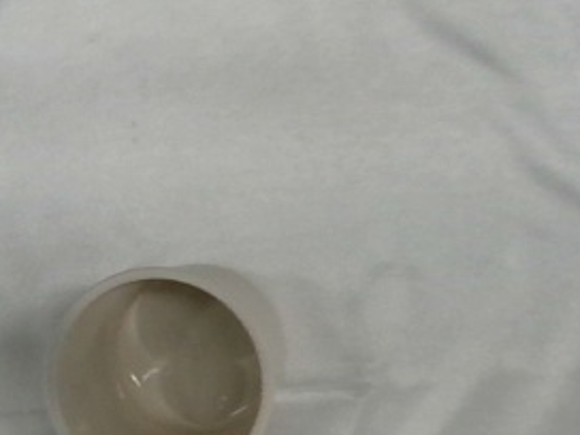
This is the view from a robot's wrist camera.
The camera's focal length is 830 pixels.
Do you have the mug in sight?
Yes.

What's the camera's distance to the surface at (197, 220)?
Roughly 0.421 m.

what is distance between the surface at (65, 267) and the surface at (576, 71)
Best guess: 0.275 m.

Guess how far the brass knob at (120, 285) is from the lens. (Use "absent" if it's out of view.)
absent

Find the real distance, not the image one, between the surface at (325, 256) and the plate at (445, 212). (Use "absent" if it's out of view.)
absent

